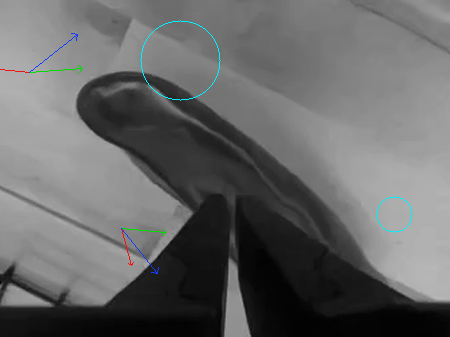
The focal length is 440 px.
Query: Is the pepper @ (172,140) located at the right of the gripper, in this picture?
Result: no
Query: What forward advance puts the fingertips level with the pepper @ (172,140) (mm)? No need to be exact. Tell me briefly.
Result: 30 mm along the approach axis.
